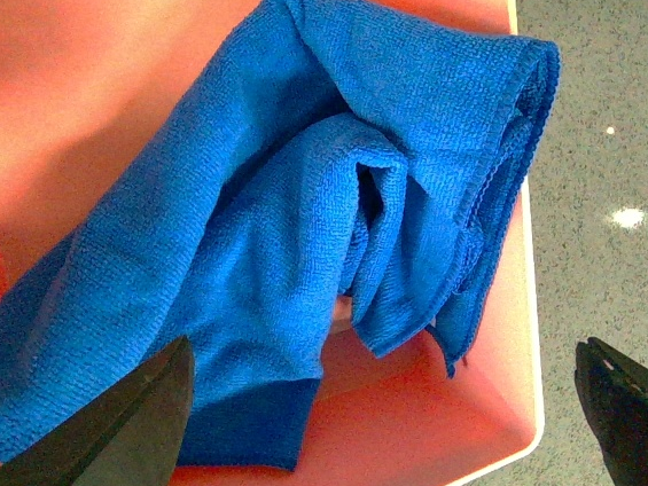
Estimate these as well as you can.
### sideways and vertical correction to aim the gripper at the bin @ column 431, row 426? Tell me briefly.
Approximately 38 millimetres right and 125 millimetres down.

### The gripper tips — how far from the towel @ column 306, row 243? Tell me briefly.
roughly 92 millimetres

### The bin @ column 431, row 426: still ahead of the fingertips after they advance 200 millimetres in the direction they face?
no

